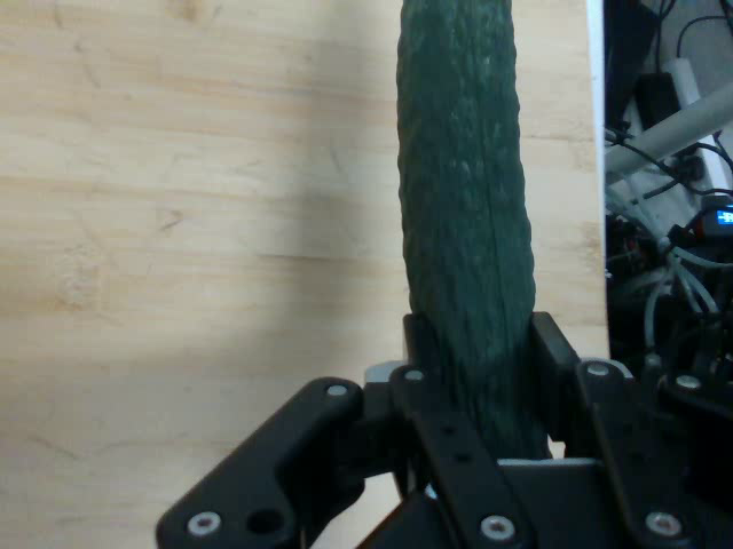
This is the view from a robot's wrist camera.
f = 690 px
estimated 3D distance, the spot at (x=351, y=359) to the spot at (x=711, y=172): 92.9cm.
camera-to-spot at (x=567, y=237) distance: 31.6cm.
the spot at (x=291, y=394) range from camera: 26.9cm.
the spot at (x=156, y=33) camera depth: 28.6cm.
depth gap the spot at (x=711, y=172) vs the spot at (x=351, y=359): 75.2cm.
